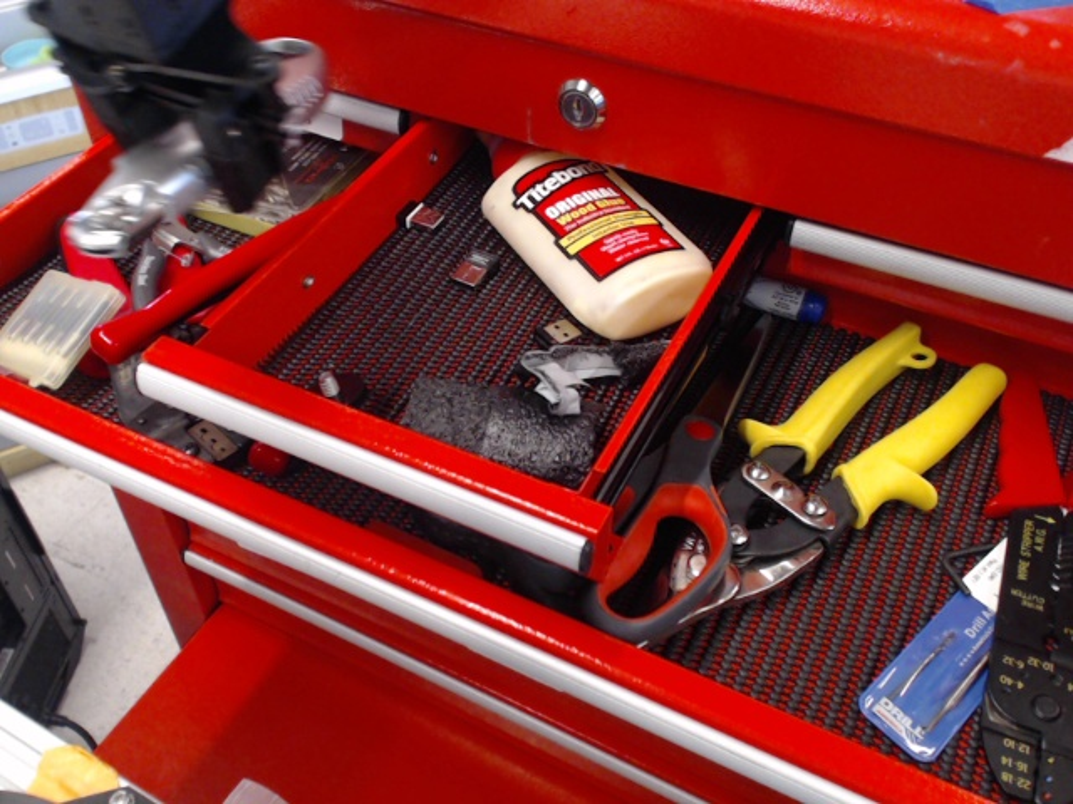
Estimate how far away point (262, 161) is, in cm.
37.7
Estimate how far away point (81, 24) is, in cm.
34.1
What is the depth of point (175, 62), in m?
0.328
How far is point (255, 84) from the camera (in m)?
0.321
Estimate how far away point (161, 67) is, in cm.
32.8
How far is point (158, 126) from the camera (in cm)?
38.0
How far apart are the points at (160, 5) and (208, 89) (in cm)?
2.9
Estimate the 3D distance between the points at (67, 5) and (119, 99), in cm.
3.4
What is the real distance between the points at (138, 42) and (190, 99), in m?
0.028
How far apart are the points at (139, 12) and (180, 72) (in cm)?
2.2
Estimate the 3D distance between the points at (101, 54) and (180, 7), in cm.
3.4
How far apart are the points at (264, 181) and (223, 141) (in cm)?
4.1
